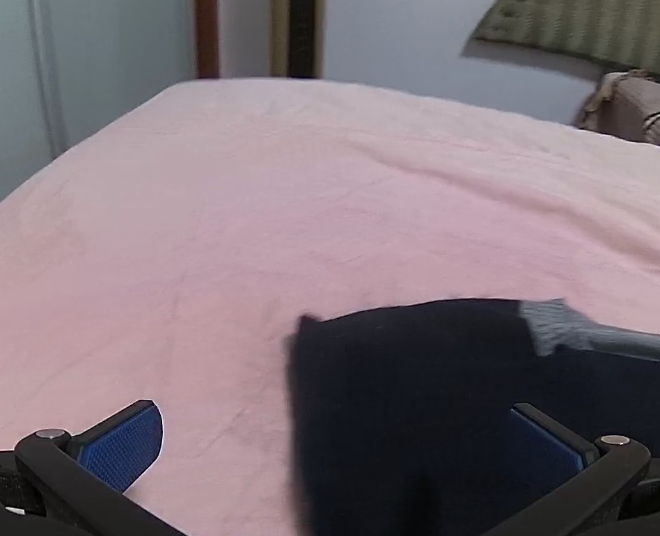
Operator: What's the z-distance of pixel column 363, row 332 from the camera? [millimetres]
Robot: Around 259 mm
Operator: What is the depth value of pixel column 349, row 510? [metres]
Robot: Around 0.179 m
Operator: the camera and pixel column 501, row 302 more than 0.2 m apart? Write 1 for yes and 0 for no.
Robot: 1
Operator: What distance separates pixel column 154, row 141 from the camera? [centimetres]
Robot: Around 48.6 cm
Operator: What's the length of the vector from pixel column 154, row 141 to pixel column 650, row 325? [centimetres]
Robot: Around 46.2 cm
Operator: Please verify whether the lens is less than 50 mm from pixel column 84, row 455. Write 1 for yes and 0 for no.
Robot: 0
